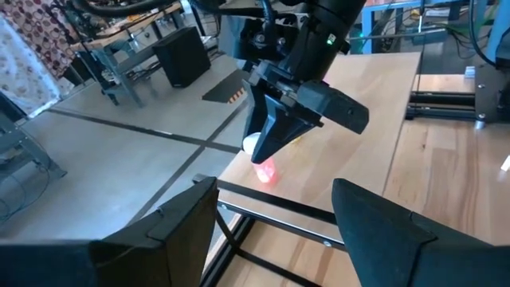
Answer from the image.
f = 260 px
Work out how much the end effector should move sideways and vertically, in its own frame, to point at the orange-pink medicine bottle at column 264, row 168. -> Left 0.1 cm, then down 7.5 cm
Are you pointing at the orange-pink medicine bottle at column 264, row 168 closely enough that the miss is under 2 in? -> No
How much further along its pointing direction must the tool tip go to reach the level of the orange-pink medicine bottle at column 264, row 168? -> 18.3 cm
